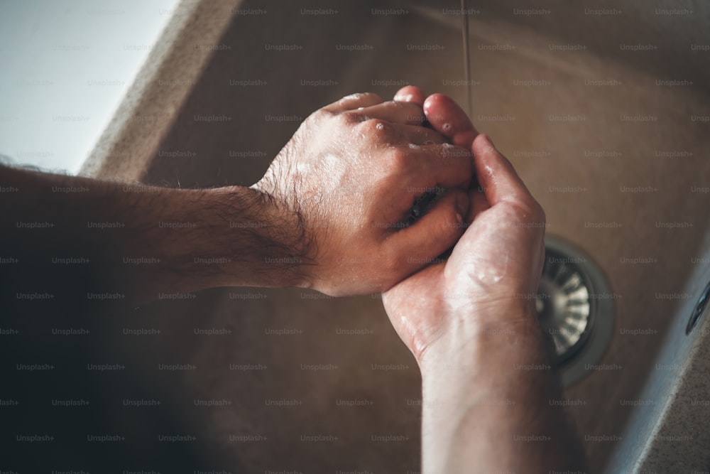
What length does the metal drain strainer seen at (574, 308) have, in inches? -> 4.3 in
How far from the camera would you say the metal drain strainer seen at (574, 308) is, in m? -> 0.563 m
